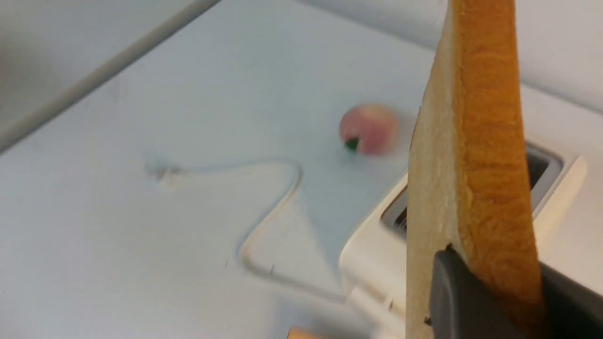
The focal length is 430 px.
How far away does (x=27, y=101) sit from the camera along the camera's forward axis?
0.83 metres

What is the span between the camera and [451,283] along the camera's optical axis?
3.65 inches

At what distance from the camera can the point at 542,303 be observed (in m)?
0.09

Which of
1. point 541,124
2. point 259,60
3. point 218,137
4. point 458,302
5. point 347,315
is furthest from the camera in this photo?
point 259,60

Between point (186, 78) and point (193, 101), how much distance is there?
0.07 meters

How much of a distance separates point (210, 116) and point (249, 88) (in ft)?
0.28

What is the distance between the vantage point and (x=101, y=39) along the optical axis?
90.6cm

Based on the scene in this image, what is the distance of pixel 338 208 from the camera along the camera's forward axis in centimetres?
57.1

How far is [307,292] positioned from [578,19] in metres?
0.44

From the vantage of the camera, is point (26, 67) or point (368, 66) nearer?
point (368, 66)

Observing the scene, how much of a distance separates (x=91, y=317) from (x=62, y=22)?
2.256ft

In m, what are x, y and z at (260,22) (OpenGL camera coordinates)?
(-0.103, 0.316, -0.877)

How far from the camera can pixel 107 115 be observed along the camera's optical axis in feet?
2.65

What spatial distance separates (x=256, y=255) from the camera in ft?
1.83

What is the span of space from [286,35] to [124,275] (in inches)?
20.49

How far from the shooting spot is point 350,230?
54.8cm

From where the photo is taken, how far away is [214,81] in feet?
2.61

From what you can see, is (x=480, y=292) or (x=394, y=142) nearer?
(x=480, y=292)

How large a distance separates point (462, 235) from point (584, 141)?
0.55m

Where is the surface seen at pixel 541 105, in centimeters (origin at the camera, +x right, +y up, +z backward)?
(32.0, 9.9, -59.5)

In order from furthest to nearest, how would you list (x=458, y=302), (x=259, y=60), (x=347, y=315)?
(x=259, y=60) → (x=347, y=315) → (x=458, y=302)

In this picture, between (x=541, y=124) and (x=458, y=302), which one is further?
(x=541, y=124)

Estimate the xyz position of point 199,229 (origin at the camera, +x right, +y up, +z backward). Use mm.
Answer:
(-156, -73, -603)
